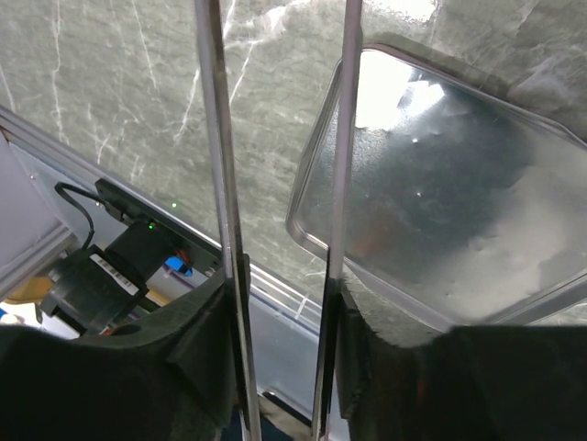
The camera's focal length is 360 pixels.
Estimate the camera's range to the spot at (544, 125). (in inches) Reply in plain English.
From where the picture was taken, the spot at (544, 125) is about 6.6 in away.
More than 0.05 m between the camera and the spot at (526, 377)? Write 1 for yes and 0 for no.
0
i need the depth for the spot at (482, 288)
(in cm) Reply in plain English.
In this image, the depth of the spot at (482, 288) is roughly 25.9 cm.
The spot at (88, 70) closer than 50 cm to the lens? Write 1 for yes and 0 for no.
1
